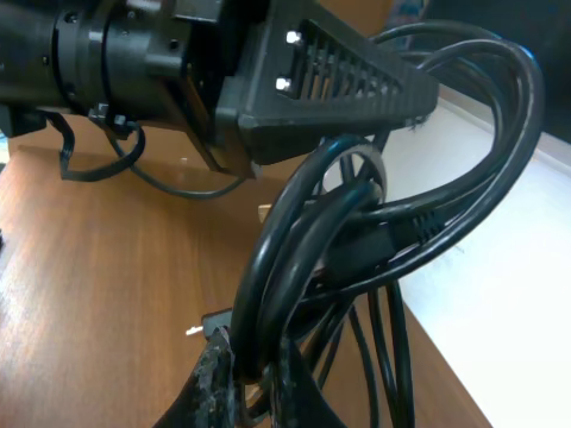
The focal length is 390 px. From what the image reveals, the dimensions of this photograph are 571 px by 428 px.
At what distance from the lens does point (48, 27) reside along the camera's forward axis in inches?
5.81

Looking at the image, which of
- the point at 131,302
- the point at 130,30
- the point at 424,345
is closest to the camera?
the point at 130,30

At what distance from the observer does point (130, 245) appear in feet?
2.279

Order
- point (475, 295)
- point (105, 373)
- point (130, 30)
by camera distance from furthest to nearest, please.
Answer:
point (475, 295), point (105, 373), point (130, 30)

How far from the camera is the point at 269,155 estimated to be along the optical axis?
0.567 ft

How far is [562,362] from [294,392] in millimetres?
616

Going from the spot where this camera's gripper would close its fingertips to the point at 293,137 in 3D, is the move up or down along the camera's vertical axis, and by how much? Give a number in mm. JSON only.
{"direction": "up", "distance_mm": 66}

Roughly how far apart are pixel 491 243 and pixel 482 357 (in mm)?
184

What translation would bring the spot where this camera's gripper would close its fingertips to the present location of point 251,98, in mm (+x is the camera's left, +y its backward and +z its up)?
(6, -50, 78)

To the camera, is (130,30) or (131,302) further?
(131,302)

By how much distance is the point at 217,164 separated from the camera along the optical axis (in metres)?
0.192

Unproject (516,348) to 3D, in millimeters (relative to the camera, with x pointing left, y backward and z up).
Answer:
(-339, -589, -199)

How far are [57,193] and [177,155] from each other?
0.325m

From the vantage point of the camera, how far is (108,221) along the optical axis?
73.4 centimetres

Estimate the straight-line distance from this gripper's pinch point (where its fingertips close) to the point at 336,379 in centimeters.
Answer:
54.9

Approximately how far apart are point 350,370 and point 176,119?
0.560 m

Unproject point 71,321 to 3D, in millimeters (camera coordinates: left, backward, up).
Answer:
(303, -526, -153)

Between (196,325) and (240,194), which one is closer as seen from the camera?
(196,325)

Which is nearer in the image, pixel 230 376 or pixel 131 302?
pixel 230 376

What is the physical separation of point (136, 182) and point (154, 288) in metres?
0.348

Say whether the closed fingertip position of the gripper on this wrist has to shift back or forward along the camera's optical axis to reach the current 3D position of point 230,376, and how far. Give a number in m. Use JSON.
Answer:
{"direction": "back", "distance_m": 0.024}

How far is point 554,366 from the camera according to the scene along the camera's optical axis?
54.0 cm

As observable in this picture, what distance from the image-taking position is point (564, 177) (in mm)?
553

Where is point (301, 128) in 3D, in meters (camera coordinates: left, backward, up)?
(-0.006, -0.152, 0.033)

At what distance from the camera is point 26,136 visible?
86.6 cm

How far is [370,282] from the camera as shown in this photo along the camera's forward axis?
4.86 inches

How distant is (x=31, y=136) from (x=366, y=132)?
0.960 meters
